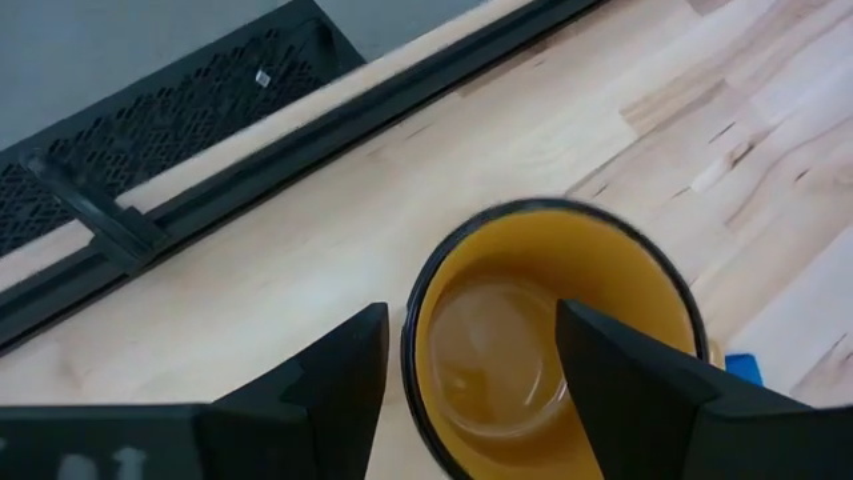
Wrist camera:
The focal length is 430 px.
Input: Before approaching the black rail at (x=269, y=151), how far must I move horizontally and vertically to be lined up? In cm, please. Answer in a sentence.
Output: The move is 10.5cm to the left and 2.0cm up.
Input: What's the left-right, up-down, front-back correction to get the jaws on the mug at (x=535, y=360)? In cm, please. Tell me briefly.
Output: Looks like 4.9cm to the right, 9.1cm down and 11.2cm forward.
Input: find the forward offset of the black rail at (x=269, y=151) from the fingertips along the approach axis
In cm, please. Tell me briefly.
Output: Roughly 16.0cm.
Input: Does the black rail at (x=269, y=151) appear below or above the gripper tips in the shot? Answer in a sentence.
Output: The black rail at (x=269, y=151) appears above the gripper tips in the shot.
